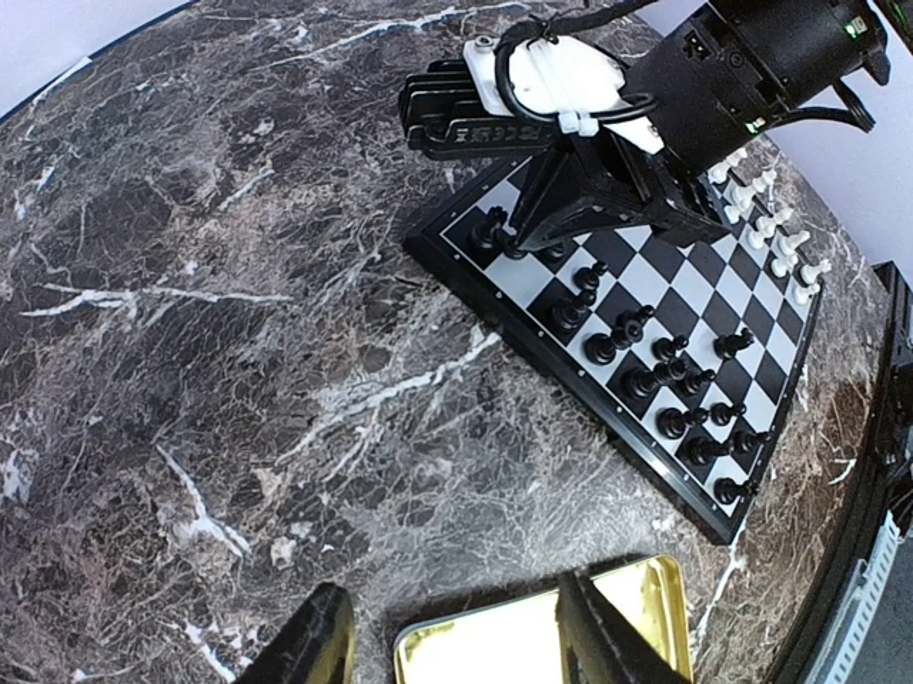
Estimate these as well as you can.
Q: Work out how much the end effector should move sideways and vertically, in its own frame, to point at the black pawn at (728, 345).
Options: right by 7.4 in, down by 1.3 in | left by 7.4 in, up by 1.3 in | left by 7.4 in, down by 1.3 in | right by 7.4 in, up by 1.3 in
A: right by 7.4 in, down by 1.3 in
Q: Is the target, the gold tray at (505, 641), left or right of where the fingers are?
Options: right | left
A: right
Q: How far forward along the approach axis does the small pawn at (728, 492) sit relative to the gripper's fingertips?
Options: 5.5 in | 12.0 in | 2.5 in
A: 5.5 in
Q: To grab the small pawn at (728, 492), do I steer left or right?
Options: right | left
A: right
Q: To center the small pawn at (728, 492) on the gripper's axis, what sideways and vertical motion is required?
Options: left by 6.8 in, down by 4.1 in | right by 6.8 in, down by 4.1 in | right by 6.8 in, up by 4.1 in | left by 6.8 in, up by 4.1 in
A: right by 6.8 in, down by 4.1 in
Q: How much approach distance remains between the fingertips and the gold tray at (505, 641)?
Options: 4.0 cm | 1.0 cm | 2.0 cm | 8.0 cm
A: 8.0 cm
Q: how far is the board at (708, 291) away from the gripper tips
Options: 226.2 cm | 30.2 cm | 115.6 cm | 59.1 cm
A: 30.2 cm
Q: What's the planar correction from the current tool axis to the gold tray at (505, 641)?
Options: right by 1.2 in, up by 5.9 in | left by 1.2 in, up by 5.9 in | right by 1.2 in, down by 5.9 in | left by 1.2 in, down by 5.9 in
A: right by 1.2 in, down by 5.9 in
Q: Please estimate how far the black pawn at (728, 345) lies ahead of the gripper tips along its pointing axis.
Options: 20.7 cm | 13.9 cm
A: 20.7 cm
